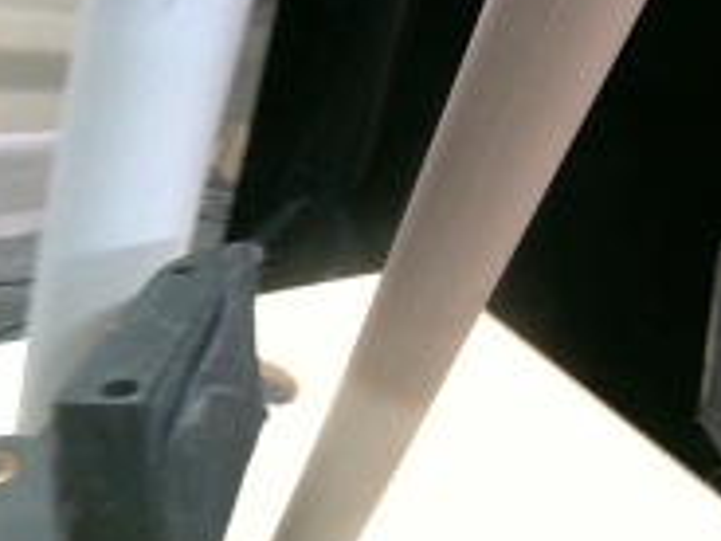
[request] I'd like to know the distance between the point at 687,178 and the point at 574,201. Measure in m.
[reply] About 0.20 m.
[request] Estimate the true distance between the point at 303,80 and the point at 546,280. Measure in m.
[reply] My estimate is 0.54 m.
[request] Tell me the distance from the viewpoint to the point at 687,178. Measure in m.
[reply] Roughly 1.25 m.
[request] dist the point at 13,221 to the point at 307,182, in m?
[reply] It's about 0.62 m.
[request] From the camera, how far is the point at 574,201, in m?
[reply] 1.39 m, roughly.
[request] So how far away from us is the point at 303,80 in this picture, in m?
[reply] Close to 1.47 m.
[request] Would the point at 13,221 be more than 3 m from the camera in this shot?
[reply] Nope
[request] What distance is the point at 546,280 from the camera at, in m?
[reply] It's about 1.45 m away.
